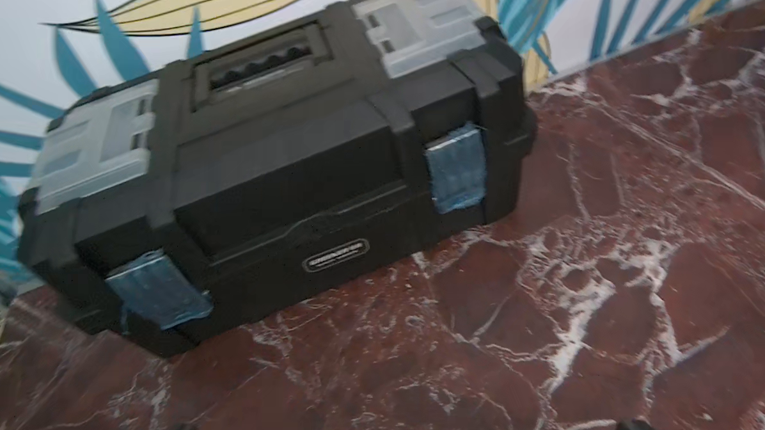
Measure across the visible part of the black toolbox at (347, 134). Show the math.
Actual size ≈ 37.9 cm
Edges: (29, 267), (521, 62)
Size in the image = √((521 - 29)² + (267 - 62)²) = 533 px
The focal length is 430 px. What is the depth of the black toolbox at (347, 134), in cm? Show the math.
Distance from the camera = focal length × actual size / size in the image = 430 × 37.9 / 533 = 30.6 cm
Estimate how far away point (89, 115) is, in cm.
37.5
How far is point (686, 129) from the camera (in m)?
0.48
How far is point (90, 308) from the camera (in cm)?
33.0
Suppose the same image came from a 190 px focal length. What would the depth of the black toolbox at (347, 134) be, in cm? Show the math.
Distance from the camera = focal length × actual size / size in the image = 190 × 37.9 / 533 = 13.5 cm
